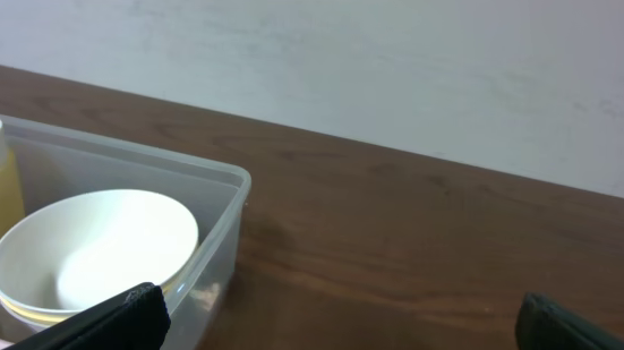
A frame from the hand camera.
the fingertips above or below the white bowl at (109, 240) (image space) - Below
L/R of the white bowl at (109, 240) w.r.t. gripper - Left
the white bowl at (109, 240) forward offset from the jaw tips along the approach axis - 15.5cm
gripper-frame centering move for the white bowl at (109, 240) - 16.9cm left and 7.9cm down
